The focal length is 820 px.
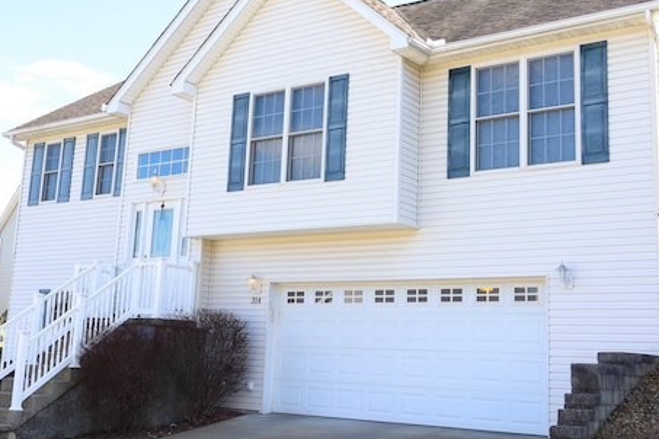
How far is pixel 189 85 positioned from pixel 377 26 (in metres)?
4.10

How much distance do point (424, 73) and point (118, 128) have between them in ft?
25.2

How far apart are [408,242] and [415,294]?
0.85 metres

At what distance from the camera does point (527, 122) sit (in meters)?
12.2

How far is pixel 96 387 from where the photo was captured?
12.4 metres

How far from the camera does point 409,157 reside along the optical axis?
12.9 meters

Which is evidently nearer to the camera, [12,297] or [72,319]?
[72,319]

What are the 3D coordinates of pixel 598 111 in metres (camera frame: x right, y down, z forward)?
(3.84, -1.55, 11.65)

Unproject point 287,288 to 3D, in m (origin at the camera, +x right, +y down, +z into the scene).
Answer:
(-0.76, 1.23, 14.75)

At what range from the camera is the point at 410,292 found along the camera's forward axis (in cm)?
1334

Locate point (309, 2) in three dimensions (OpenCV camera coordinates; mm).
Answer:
(-356, -3783, 14139)

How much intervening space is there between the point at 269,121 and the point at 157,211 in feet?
11.9

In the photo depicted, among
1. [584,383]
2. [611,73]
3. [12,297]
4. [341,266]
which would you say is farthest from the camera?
[12,297]

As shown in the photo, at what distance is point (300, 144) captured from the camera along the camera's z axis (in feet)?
45.6

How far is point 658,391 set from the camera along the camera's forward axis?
9.69 metres

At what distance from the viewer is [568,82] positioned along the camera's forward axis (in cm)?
1203

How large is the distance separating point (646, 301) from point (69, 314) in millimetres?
8280

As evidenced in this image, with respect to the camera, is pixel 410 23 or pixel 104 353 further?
pixel 410 23

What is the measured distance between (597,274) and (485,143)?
8.70 feet

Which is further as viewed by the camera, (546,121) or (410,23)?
(410,23)

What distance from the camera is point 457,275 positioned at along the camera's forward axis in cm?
1263

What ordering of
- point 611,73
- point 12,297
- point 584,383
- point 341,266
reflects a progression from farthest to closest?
point 12,297, point 341,266, point 611,73, point 584,383

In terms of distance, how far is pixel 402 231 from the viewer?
1329 centimetres
